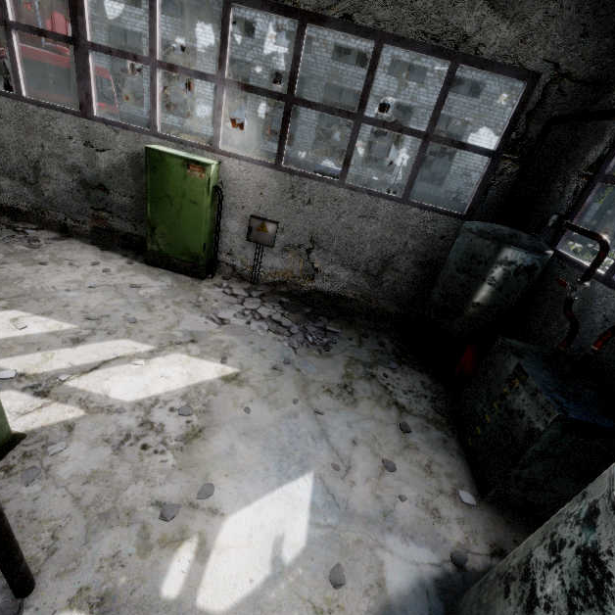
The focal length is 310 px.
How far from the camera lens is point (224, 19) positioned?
5.30m

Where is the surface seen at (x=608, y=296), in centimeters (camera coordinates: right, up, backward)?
(390, 15, -405)

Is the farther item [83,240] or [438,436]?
[83,240]

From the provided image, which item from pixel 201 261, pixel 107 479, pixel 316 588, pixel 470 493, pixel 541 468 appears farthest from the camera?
pixel 201 261

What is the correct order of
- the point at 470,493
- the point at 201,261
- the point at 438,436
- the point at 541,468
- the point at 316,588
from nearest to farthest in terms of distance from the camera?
the point at 316,588 < the point at 541,468 < the point at 470,493 < the point at 438,436 < the point at 201,261

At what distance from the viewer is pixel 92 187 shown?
6.94 metres

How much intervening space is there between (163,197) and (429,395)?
6.39 metres

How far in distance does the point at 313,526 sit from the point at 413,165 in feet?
19.7

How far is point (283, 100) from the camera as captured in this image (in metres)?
5.75

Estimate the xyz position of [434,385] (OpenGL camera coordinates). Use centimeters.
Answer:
(233, -143, -576)

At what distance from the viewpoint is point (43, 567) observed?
2536mm

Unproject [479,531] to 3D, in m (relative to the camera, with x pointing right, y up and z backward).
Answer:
(1.98, -2.57, -3.62)

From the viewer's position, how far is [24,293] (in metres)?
5.33

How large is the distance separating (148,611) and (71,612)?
540 millimetres

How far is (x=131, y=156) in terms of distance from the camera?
6.52 meters

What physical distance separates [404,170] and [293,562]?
29350 millimetres

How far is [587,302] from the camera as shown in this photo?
14.2 feet

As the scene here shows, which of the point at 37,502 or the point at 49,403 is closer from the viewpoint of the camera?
the point at 37,502

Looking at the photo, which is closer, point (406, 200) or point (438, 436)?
point (438, 436)

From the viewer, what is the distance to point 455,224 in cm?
637

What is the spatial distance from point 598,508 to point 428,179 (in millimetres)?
38840

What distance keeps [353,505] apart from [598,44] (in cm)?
761

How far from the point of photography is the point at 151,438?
3.66 metres
